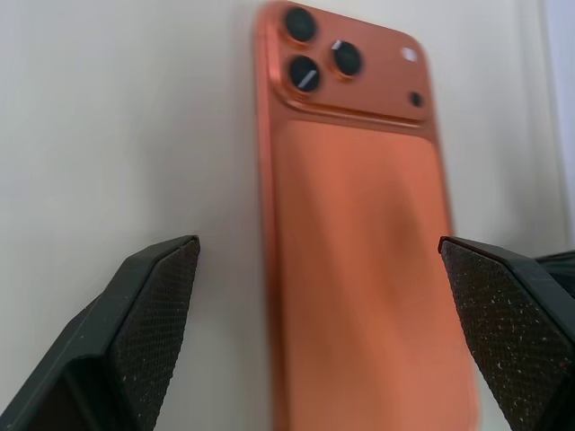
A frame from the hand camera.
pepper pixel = no pepper in view
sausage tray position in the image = can't see any sausage tray
